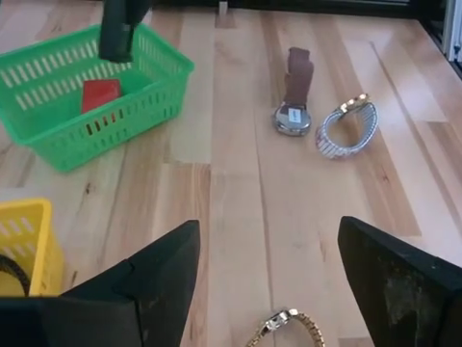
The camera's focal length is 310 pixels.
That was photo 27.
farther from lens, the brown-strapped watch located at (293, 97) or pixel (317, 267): brown-strapped watch located at (293, 97)
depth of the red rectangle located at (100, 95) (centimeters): 31
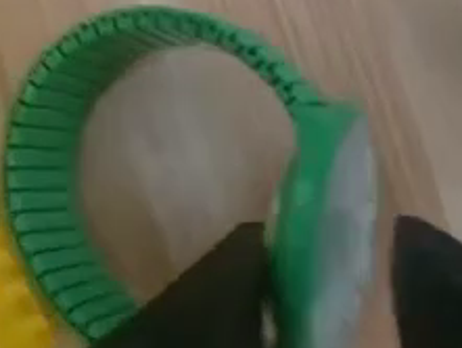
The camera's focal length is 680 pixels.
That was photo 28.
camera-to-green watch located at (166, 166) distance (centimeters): 13
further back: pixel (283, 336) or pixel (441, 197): pixel (441, 197)
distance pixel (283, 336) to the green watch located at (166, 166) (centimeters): 5
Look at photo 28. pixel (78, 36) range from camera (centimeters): 11
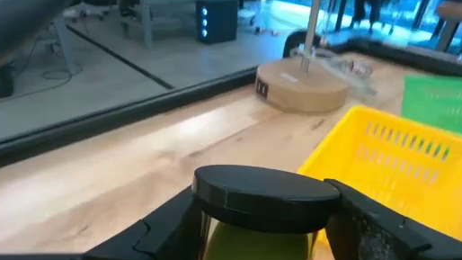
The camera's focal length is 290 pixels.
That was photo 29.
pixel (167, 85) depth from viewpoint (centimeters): 253
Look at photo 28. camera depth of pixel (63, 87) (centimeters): 12
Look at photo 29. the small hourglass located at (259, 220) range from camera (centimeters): 7
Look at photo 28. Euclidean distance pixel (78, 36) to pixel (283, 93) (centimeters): 4
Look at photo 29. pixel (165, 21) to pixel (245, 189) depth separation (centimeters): 383
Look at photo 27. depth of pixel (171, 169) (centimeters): 28
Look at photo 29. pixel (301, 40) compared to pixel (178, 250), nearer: pixel (178, 250)
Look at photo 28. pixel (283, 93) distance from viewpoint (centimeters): 11
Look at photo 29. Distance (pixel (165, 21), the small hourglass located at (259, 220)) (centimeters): 418
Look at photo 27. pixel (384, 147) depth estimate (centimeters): 31
